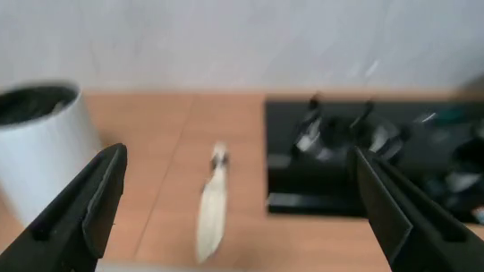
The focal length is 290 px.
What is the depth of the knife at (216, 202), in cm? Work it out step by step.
True size: about 4.5 cm
Opposite edges: (200, 201), (226, 203)
Apparent size = sqrt((226 - 200)^2 + (203 - 201)^2) = 26 px
Distance = focal length * true size / apparent size = 290 * 4.5 / 26 = 50.2 cm
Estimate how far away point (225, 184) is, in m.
0.54
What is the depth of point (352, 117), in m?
0.68
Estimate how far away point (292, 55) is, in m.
0.81
